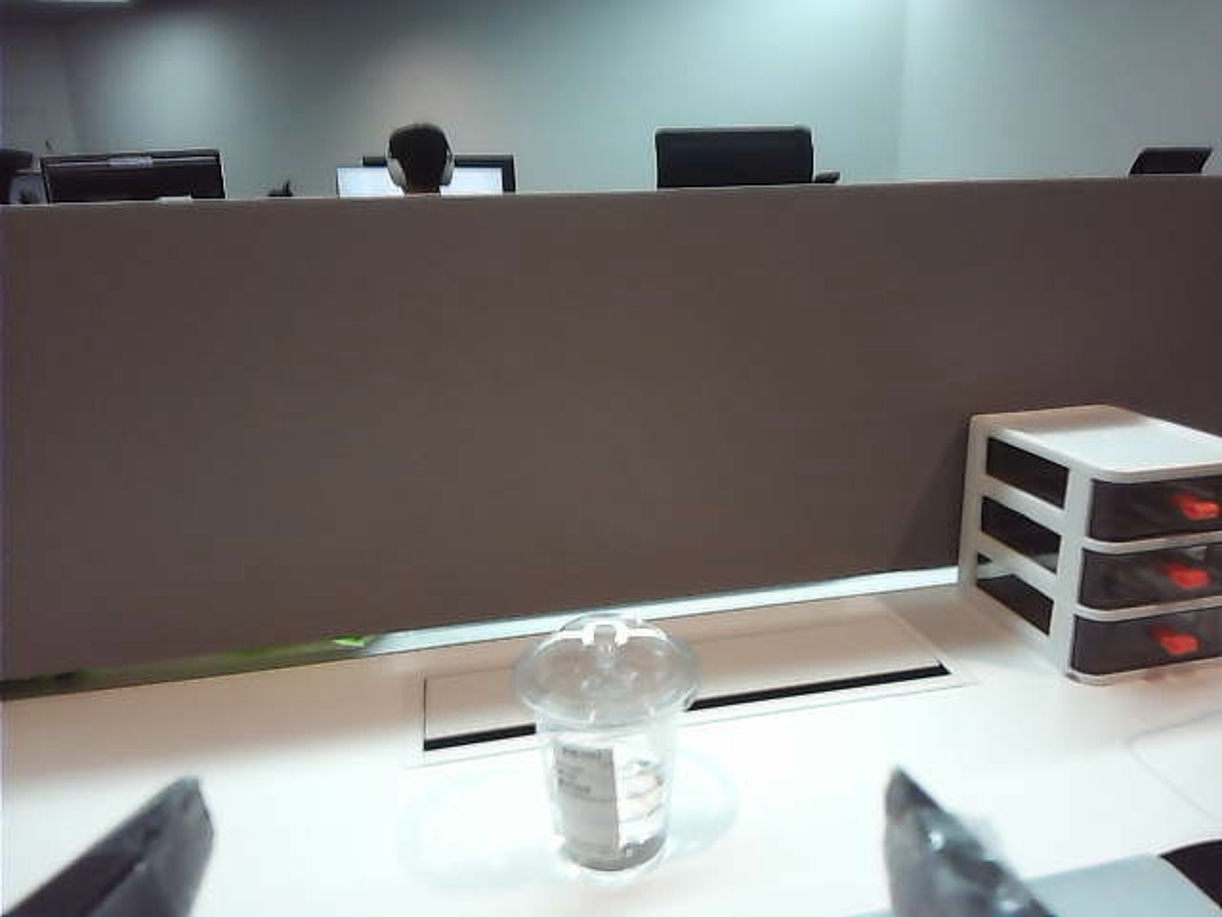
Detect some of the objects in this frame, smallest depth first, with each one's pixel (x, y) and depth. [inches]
1. clear plastic cup: [606, 694], 16.4 in
2. white drawer organizer: [1091, 532], 22.9 in
3. brown desk partition: [262, 423], 23.8 in
4. black computer monitor: [686, 157], 63.2 in

